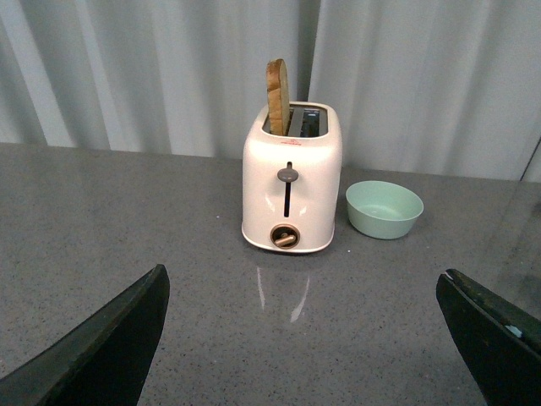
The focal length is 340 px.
What is the depth gap between the gripper fingertips and the bread slice located at [278, 98], along the approach direction only in cm?
37.8 cm
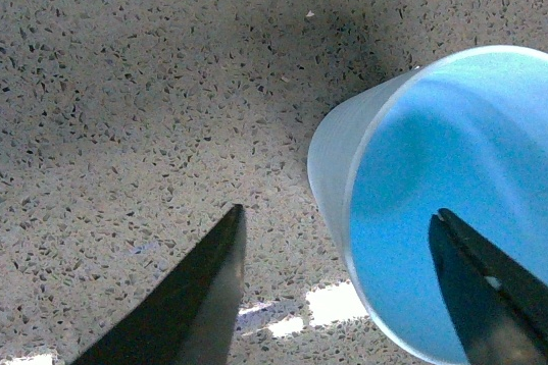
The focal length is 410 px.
What is the depth gap between the gripper fingertips and the cup located at [484, 192], along the approach direction only in cm?
3.5 cm
